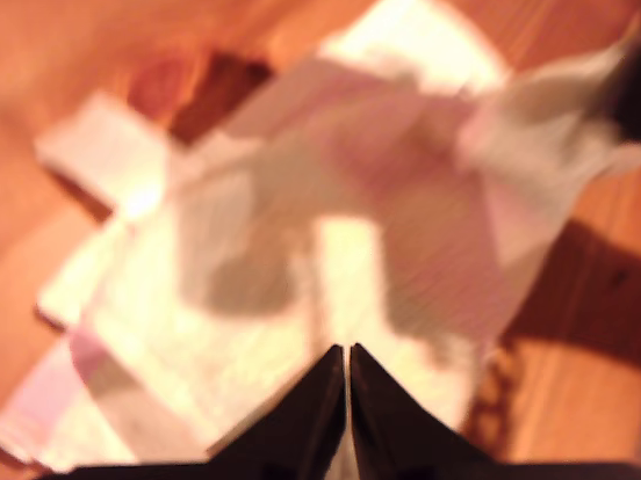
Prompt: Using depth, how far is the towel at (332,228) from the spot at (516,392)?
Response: Just about 10.0 centimeters.

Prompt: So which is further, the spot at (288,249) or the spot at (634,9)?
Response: The spot at (634,9) sits farther back.

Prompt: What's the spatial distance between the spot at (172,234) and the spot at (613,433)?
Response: Estimated: 19.5 centimeters.

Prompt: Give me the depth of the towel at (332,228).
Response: About 18.9 centimeters.

